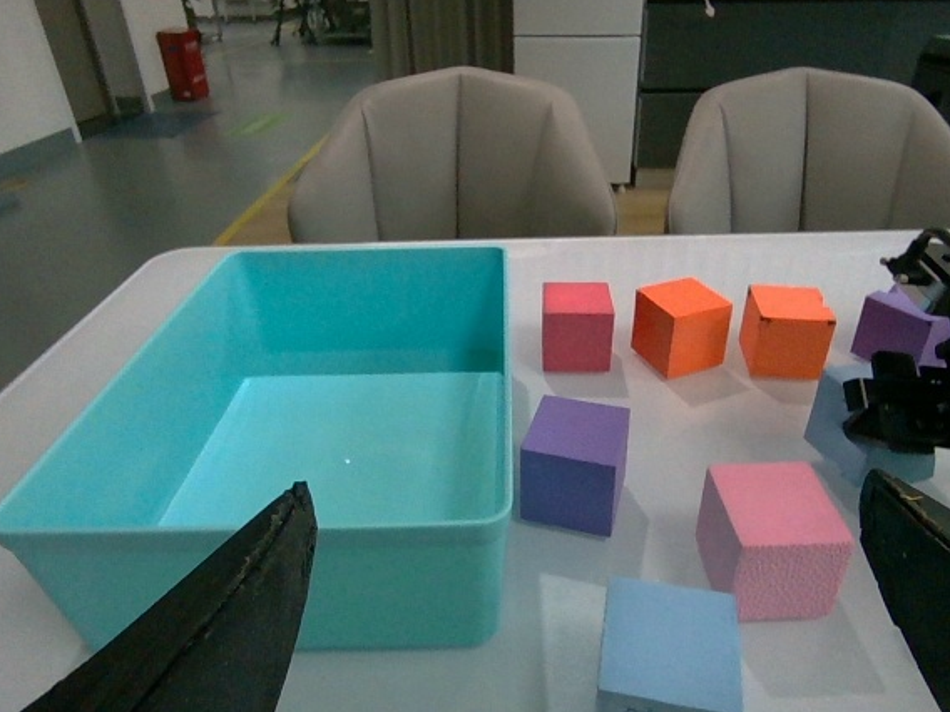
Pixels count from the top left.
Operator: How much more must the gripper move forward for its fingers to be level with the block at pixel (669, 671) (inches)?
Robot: 3.6
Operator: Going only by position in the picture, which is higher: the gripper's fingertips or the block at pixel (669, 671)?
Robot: the gripper's fingertips
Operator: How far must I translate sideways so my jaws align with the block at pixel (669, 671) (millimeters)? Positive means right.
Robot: 59
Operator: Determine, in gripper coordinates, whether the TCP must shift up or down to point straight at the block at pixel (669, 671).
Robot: down
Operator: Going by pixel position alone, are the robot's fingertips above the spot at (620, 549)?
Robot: yes
